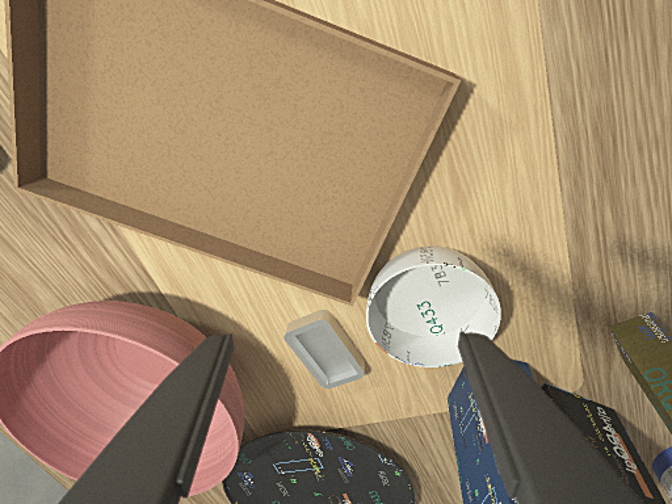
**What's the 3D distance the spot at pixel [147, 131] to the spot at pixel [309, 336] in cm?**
20 centimetres.

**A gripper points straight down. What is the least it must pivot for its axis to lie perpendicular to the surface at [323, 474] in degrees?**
0°.

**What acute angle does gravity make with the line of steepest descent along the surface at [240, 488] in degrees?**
69°.

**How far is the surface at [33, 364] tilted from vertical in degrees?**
29°.

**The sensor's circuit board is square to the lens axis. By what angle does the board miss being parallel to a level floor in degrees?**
31°.

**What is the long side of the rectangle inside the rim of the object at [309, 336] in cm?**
6 centimetres.

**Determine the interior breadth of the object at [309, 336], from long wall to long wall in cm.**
3 centimetres.

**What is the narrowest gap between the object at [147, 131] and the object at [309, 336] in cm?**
3 centimetres.

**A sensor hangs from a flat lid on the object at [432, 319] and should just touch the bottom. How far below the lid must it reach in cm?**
3 centimetres.

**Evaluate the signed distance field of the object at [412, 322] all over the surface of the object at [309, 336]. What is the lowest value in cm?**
3 centimetres.

